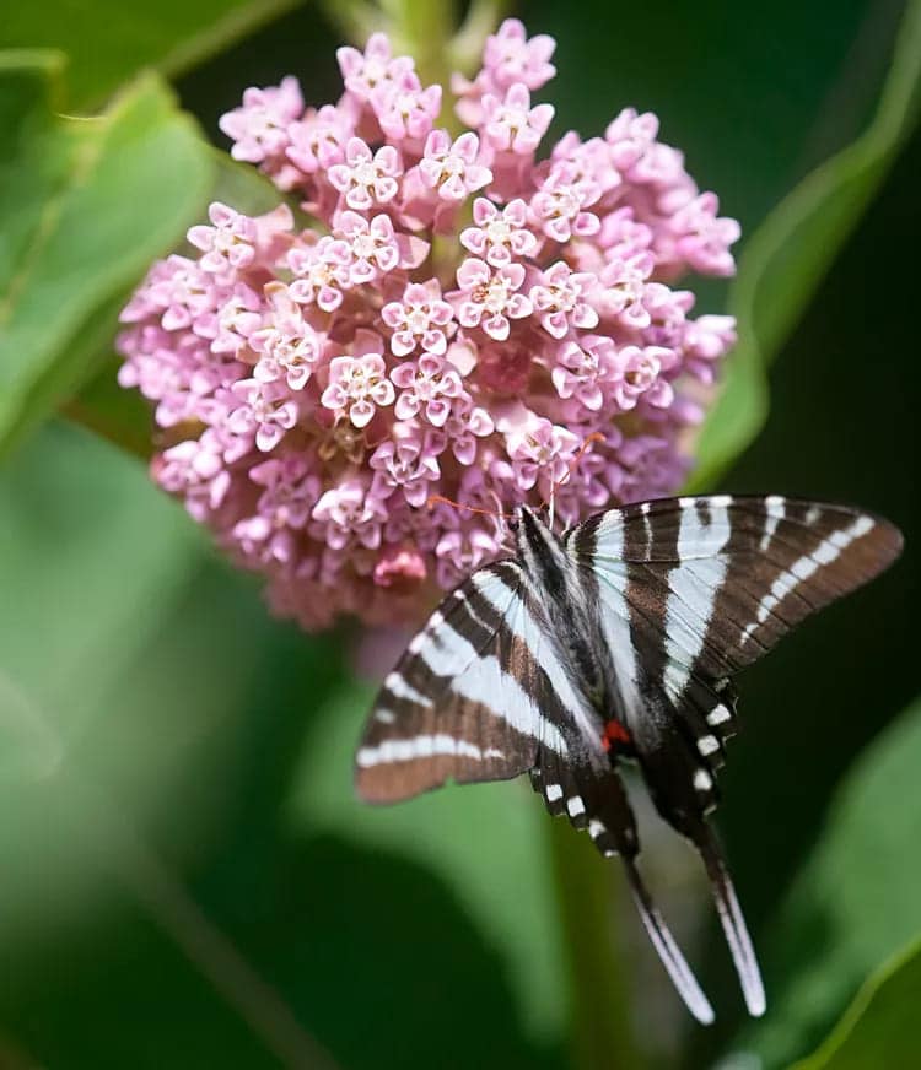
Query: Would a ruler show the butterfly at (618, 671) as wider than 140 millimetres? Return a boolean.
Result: false
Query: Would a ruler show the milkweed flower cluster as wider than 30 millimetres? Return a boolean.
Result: true
